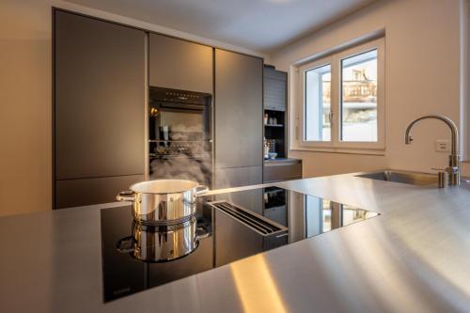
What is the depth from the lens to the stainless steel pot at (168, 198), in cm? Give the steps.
Opposite edges: (117, 194), (207, 191)
Actual span across the view ~ 24.0 cm
Span in the image = sqrt((207 - 117)**2 + (194 - 191)**2) = 90 px
Focal length ~ 240 px
Distance from the camera = focal length * actual span / span in the image = 240 * 24.0 / 90 = 64.0 cm
